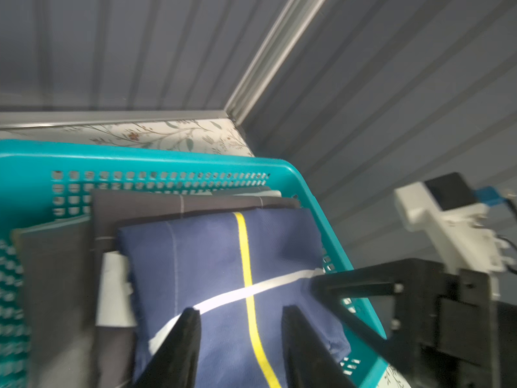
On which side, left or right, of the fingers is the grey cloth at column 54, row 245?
left
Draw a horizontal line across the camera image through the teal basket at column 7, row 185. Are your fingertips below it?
yes
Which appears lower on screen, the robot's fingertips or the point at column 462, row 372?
the point at column 462, row 372
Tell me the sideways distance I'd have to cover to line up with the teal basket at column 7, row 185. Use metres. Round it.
left: 0.16 metres
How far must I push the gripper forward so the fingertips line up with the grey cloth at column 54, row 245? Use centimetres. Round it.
5 centimetres
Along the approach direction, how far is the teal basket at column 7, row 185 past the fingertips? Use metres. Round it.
0.07 metres
